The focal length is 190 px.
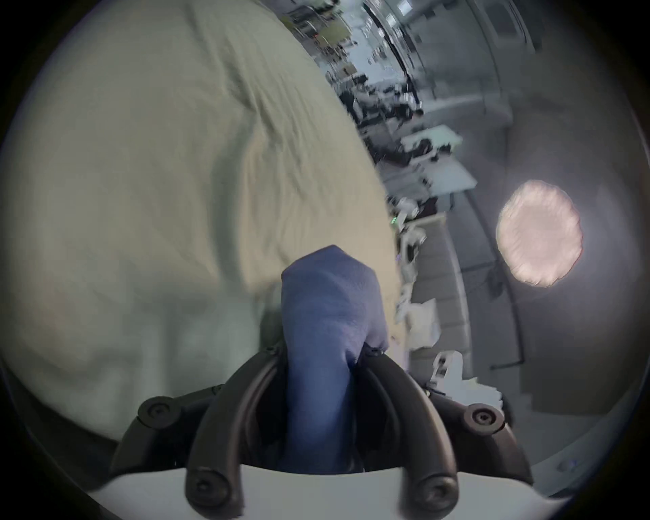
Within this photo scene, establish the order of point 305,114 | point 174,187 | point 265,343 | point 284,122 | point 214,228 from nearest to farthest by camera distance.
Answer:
point 174,187 → point 214,228 → point 265,343 → point 284,122 → point 305,114

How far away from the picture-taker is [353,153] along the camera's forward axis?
59.5 centimetres

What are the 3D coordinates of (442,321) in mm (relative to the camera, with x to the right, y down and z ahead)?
(669, 347, 932)

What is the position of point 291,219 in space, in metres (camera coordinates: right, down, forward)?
(-0.038, -0.047, 0.212)

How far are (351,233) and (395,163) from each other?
2708 mm

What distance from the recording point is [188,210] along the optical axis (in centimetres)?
10.5

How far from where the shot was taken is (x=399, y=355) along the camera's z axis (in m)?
0.67

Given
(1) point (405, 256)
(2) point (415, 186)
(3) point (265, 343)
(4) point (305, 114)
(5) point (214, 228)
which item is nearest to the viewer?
(5) point (214, 228)

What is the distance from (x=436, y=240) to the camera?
1.20 metres

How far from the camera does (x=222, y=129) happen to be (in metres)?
0.13

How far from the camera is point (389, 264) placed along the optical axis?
0.72m

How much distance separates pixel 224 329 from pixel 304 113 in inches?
15.12

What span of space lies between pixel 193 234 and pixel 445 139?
14.730 ft

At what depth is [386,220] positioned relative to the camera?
34.99 inches

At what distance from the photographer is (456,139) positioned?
2719 millimetres

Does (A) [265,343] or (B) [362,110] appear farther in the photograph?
(B) [362,110]

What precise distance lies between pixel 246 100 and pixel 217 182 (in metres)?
0.14

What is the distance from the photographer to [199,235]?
0.365 feet

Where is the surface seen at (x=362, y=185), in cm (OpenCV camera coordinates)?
(11.7, -24.1, 57.8)

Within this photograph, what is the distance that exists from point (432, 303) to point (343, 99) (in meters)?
3.80

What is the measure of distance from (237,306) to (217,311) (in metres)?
0.02

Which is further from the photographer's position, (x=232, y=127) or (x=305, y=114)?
(x=305, y=114)

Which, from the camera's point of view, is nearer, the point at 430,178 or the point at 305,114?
the point at 305,114
